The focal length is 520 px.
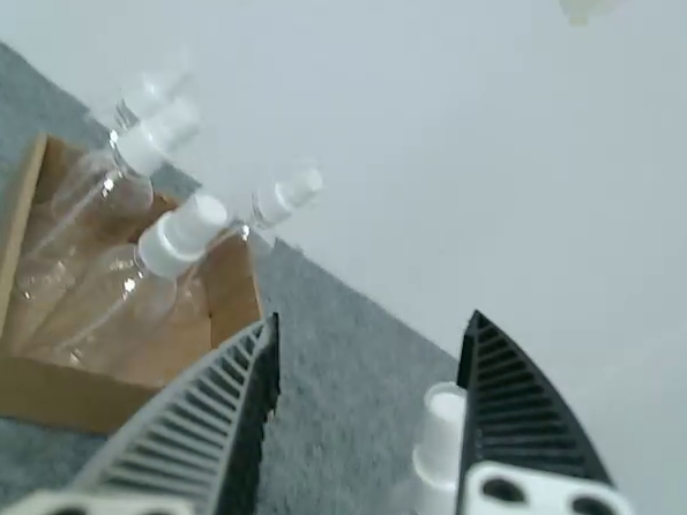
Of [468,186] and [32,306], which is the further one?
[468,186]

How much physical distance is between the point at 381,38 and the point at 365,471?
33.0 cm

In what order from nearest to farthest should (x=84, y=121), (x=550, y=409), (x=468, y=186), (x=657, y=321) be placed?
(x=550, y=409) → (x=84, y=121) → (x=468, y=186) → (x=657, y=321)

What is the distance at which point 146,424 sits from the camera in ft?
0.290

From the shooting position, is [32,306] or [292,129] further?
[292,129]

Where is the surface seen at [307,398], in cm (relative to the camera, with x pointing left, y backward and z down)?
(2.4, -35.0, 9.5)

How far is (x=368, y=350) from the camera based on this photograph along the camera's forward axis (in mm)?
431

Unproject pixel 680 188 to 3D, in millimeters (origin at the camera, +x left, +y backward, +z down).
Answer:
(-351, -543, -72)

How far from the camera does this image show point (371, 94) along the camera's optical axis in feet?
1.486

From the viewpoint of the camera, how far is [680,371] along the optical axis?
67.7cm

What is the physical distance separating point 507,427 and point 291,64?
404 mm

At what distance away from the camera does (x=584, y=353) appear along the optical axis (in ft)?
2.236

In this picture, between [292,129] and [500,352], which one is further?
[292,129]

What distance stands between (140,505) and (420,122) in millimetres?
439

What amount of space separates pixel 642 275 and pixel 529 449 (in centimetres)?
61.5

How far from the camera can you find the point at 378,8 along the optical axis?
41.2cm

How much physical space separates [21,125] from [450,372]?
0.398 meters

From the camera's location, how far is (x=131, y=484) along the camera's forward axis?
0.079 meters

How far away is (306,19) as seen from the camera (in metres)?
0.416

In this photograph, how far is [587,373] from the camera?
70.8 centimetres

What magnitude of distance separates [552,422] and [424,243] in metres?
0.473

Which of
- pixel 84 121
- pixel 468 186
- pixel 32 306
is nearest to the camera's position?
pixel 32 306

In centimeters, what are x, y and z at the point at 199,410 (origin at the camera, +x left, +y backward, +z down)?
(2.6, -9.2, 2.7)
